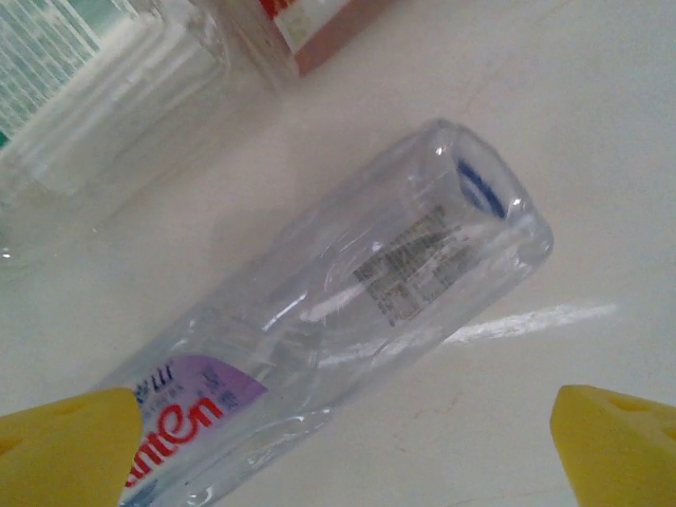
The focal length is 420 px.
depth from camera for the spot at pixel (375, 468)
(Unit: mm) The range from the camera to the spot at pixel (375, 468) is 177 millimeters.
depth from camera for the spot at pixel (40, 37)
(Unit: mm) The range from the camera to the spot at pixel (40, 37) is 83 millimeters.
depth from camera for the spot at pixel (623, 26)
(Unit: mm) The range from the camera to the spot at pixel (623, 26) is 139 millimeters.
